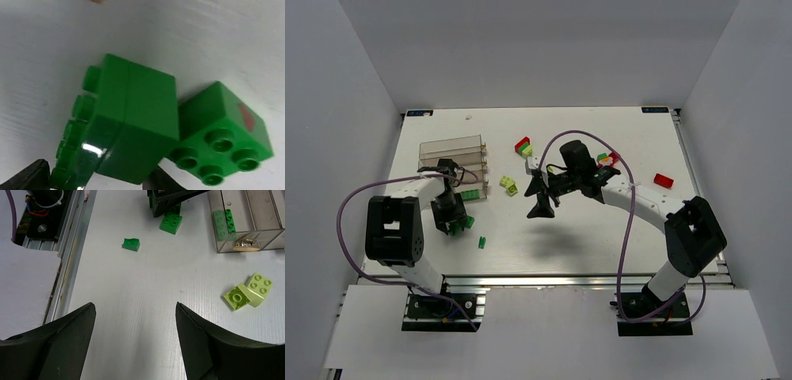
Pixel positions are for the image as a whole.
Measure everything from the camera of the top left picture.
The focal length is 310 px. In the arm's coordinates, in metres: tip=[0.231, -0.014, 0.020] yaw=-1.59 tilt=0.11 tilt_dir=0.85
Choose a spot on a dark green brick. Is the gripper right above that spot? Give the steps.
Dark green brick: pixel (132, 125)
Spot straight below the gripper: (97, 146)
Gap right in the image ≈ 0.016 m
Gap up in the image ≈ 0.051 m
Image right, in the arm's axes = (cos(yaw), sin(yaw)) = (cos(-1.59), sin(-1.59)) = (-0.019, -1.000)
Image up, in the arm's axes = (-sin(yaw), cos(yaw)) = (1.000, -0.019)
Move = gap right × image right + gap up × image up = 0.016 × (-0.019, -1.000) + 0.051 × (1.000, -0.019) = (0.051, -0.017) m
Goal = tip + move = (0.231, -0.014) + (0.051, -0.017) = (0.282, -0.031) m
Length of the move = √(0.051² + (-0.017)²) = 0.054 m
Lined up (within 0.02 m)? 0.054 ≥ 0.02, so no
